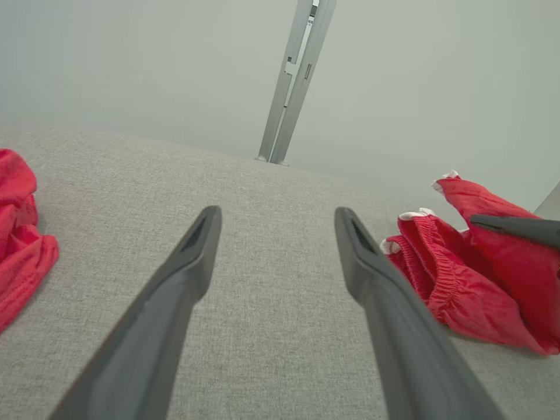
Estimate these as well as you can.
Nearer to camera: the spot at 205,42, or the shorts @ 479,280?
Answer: shorts @ 479,280
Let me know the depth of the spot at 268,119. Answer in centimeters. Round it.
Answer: 74
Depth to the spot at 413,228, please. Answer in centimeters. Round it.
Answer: 29
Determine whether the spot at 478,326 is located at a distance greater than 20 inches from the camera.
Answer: no
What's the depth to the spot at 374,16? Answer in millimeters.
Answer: 630
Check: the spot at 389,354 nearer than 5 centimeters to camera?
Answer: no
